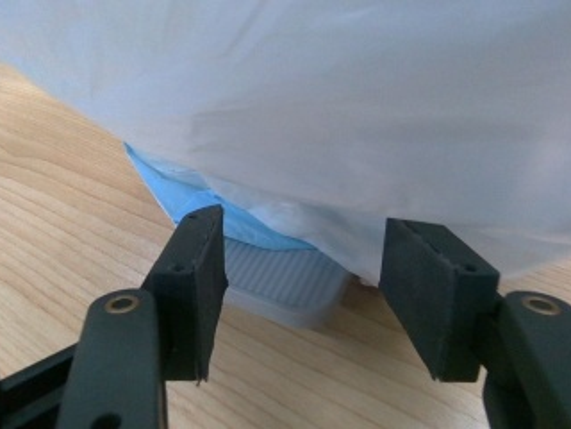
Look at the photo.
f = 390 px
farther from lens, pixel (336, 328) or pixel (302, 319) = pixel (336, 328)
farther from lens, the grey ribbed pedal at (277, 277) or pixel (213, 242) = the grey ribbed pedal at (277, 277)
farther from lens, pixel (325, 286) or pixel (348, 222) = pixel (325, 286)
spatial distance pixel (322, 333) to the grey ribbed pedal at (277, 277) = 0.034 metres
depth of pixel (370, 302) = 0.161 metres
